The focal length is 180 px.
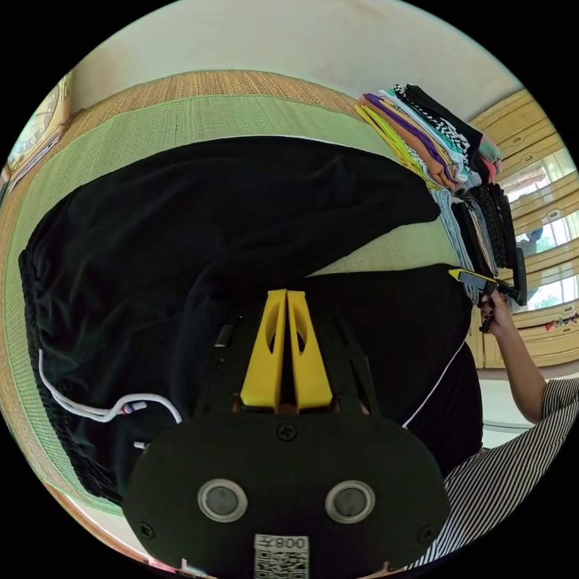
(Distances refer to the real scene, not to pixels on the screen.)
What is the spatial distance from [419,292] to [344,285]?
0.197 m

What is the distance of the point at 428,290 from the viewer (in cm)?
31.6

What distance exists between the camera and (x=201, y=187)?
0.187m

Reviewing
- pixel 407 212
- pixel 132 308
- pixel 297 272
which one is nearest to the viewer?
pixel 132 308

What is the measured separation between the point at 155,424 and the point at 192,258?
0.191m

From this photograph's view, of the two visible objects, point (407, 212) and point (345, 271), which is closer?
point (345, 271)

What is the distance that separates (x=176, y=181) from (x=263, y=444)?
0.873ft

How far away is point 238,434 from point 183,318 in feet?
0.487

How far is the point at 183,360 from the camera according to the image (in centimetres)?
14.7

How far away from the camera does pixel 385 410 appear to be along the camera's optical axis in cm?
21.6

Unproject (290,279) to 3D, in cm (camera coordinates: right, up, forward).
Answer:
(0.1, 1.3, 21.4)

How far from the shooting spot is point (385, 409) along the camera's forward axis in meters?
0.216

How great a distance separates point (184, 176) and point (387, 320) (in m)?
0.355

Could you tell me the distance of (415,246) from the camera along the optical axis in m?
0.342

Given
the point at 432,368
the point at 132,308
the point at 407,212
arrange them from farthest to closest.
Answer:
the point at 407,212 → the point at 432,368 → the point at 132,308

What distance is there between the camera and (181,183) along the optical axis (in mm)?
177

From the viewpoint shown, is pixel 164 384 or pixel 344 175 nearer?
pixel 164 384

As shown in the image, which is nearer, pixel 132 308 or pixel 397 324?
pixel 132 308

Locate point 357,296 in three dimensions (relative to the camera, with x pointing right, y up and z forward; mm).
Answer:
(97, -9, 242)

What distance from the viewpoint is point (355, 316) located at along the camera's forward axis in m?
0.230

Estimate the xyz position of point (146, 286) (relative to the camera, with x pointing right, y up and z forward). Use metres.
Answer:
(-0.149, 0.005, 0.149)

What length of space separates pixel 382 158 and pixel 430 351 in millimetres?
501

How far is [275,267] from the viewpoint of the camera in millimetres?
203
